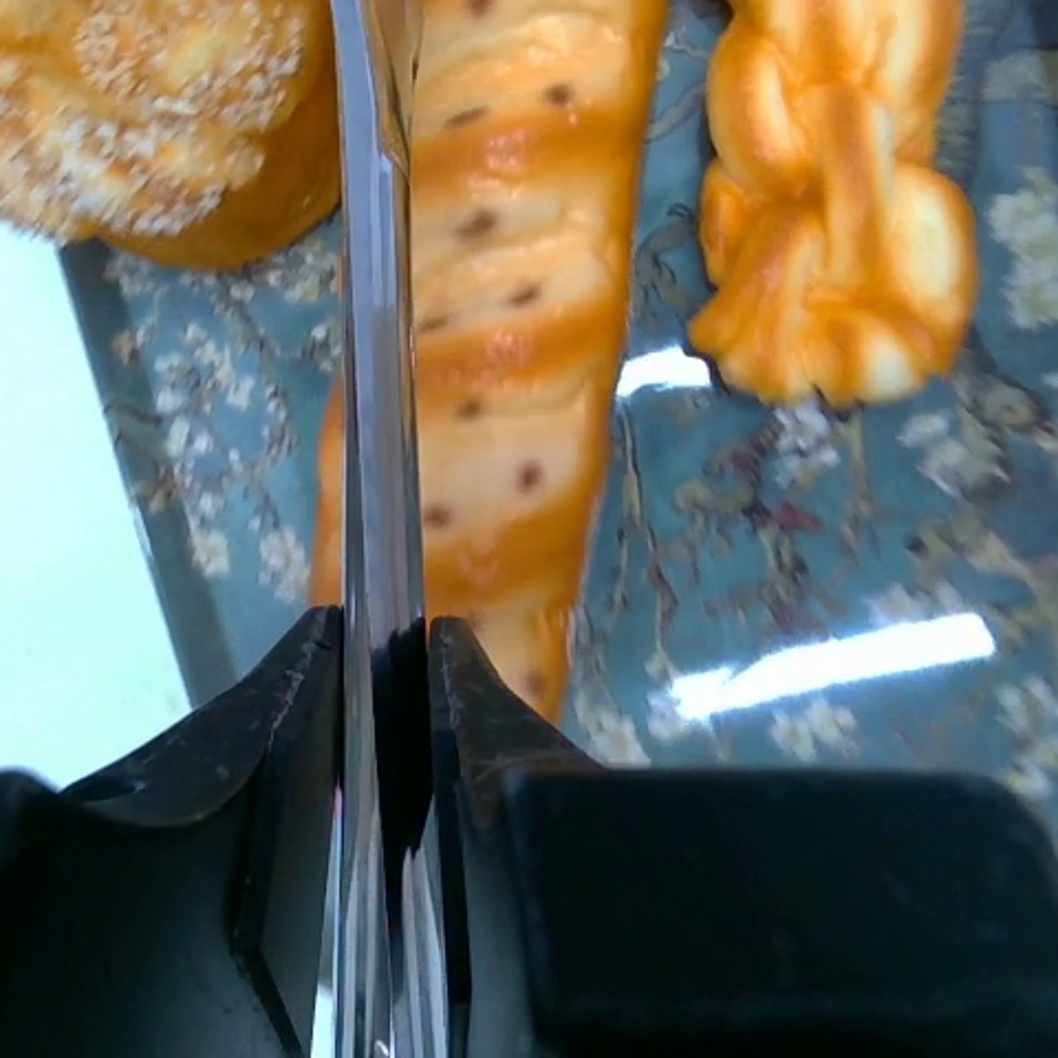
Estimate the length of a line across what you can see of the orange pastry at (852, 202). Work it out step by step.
True size ≈ 6.7 cm
Edges: (702, 202), (968, 202)
Size in the image = 968 - 702 = 266 px
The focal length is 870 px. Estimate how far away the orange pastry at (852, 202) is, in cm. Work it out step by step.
Depth = focal length * true size / size in the image = 870 * 6.7 / 266 = 21.9 cm
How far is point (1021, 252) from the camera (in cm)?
23.7
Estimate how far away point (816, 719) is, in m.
0.264
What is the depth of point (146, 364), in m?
0.309
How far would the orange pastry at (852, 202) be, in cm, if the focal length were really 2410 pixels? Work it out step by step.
Depth = focal length * true size / size in the image = 2410 * 6.7 / 266 = 60.7 cm
